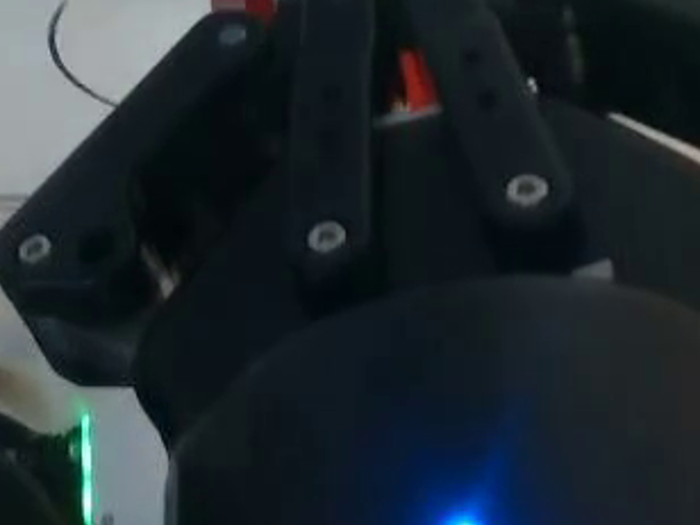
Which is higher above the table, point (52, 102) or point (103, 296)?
Point (103, 296).

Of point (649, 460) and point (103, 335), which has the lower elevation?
Point (103, 335).

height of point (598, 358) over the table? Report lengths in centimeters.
12.8 centimetres.

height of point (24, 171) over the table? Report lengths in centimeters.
0.0 centimetres.

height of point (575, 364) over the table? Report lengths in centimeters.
12.9 centimetres.

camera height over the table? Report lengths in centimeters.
14.7 centimetres.

